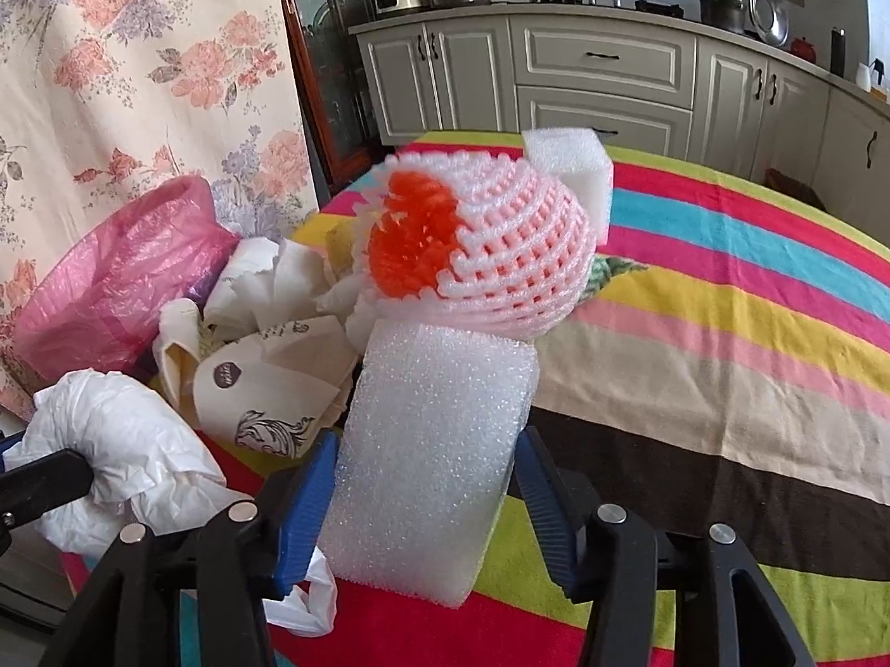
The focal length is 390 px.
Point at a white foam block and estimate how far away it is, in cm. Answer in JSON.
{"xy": [440, 408], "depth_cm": 11.3}
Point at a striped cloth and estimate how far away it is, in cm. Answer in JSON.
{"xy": [746, 382], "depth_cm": 15.7}
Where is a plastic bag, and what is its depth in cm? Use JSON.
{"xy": [94, 310], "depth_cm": 19.1}
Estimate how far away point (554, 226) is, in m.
0.13
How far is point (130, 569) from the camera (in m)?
0.05
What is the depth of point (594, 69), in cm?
114.4
